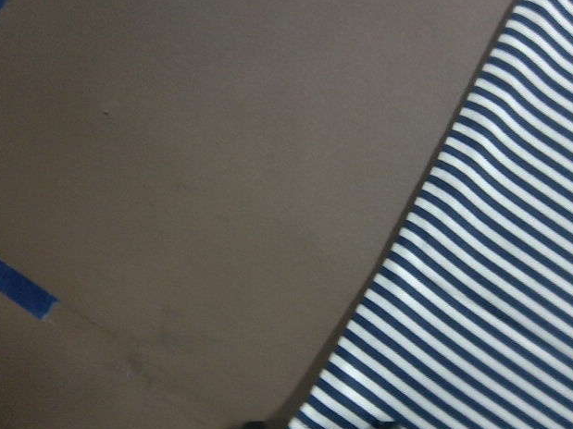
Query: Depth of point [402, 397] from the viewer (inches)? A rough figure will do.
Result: 6 in
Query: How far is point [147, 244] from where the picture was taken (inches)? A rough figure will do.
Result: 6 in
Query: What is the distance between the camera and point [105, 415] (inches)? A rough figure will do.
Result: 6 in
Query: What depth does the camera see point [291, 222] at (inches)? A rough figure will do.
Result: 6 in
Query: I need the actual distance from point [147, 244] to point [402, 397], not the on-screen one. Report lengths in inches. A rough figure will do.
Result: 4 in
